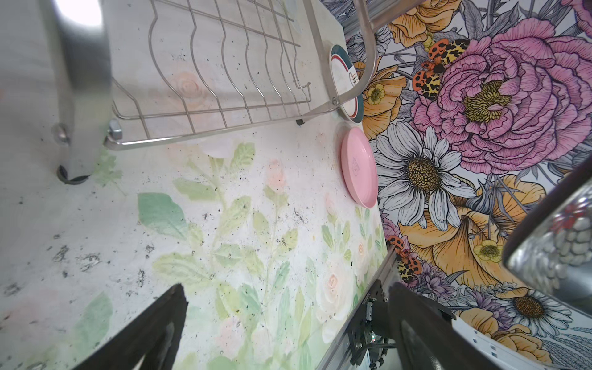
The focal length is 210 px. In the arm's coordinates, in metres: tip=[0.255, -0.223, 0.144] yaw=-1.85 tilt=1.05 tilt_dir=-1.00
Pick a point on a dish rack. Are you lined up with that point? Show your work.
Dish rack: at (194, 72)
Going straight down, the gripper lands at: (169, 266)
Offset right in the picture ≈ 0.004 m
Offset up in the picture ≈ 0.193 m
Picture right, in the arm's axes = (cos(yaw), sin(yaw)) = (cos(-1.85), sin(-1.85)) = (-0.276, -0.961)
Picture up, in the arm's axes = (-sin(yaw), cos(yaw)) = (0.961, -0.276)
Move = offset right × picture right + offset up × picture up = 0.004 × (-0.276, -0.961) + 0.193 × (0.961, -0.276) = (0.184, -0.057) m
Goal = tip + move = (0.255, -0.223) + (0.184, -0.057) = (0.439, -0.280) m
Length of the move = √(0.184² + (-0.057)²) = 0.193 m
Lined up (within 0.02 m)? 0.193 ≥ 0.02, so no
